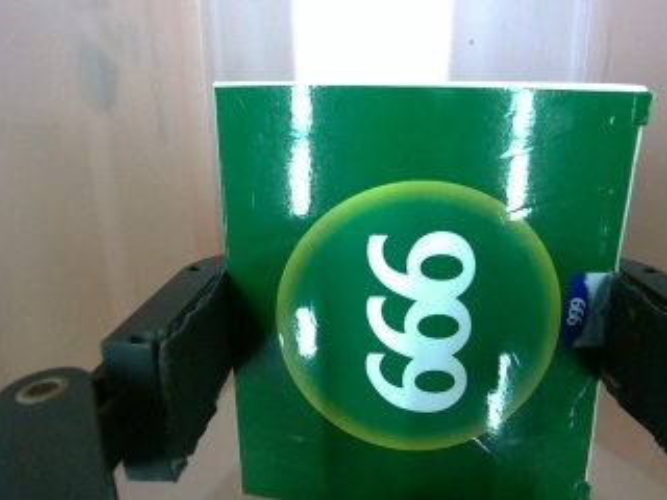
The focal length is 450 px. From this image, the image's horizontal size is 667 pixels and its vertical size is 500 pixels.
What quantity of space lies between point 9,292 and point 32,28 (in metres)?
0.113

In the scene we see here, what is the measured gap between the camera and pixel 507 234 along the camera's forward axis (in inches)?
3.09

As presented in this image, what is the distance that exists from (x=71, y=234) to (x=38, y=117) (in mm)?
49

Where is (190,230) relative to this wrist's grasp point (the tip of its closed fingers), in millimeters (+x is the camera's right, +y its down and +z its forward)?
(-78, -17, 85)

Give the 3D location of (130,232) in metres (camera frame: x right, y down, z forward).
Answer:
(-0.086, -0.008, 0.200)

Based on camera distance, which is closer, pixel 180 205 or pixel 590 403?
pixel 590 403

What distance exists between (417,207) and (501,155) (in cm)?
1.7

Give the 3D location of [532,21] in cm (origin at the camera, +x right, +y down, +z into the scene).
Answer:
(7.5, -8.6, 16.4)

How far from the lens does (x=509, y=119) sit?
0.074m

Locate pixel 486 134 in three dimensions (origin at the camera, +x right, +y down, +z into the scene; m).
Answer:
(0.026, -0.020, 0.075)

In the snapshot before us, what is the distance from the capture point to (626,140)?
0.074 meters

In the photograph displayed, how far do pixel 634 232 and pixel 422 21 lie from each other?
0.392 feet

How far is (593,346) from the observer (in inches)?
3.27

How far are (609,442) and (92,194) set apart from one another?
25.4 cm

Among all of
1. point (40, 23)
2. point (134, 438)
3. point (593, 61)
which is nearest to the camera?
point (134, 438)

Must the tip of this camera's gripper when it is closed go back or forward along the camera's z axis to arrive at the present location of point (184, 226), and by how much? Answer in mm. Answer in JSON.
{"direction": "forward", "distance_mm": 85}

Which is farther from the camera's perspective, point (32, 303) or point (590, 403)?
point (32, 303)

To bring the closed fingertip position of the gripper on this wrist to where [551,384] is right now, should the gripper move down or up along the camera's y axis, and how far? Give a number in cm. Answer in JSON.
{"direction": "down", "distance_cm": 1.8}

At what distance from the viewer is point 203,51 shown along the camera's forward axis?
18.0cm

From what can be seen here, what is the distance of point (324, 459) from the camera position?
9.3 cm

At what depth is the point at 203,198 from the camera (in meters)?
0.192

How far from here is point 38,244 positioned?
20.7cm

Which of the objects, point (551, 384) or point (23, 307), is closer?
point (551, 384)

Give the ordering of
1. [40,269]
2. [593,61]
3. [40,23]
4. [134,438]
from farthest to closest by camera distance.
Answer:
[40,269]
[40,23]
[593,61]
[134,438]

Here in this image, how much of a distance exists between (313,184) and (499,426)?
59 millimetres

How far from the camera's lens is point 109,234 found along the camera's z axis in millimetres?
201

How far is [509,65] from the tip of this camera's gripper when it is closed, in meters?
0.109
